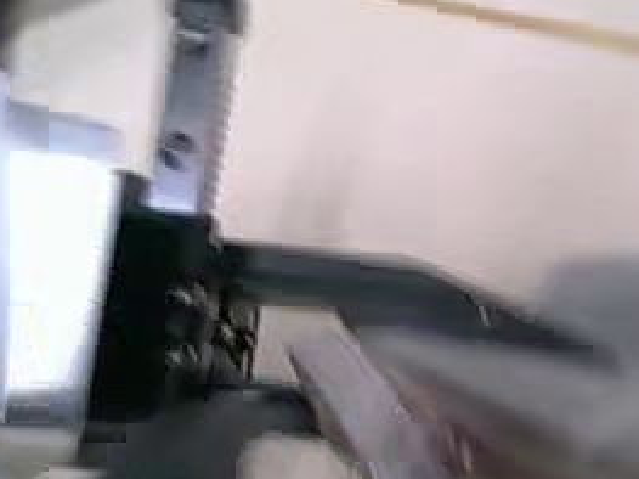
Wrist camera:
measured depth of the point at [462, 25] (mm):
431
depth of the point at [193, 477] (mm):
82
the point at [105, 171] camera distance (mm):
133
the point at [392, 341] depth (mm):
157
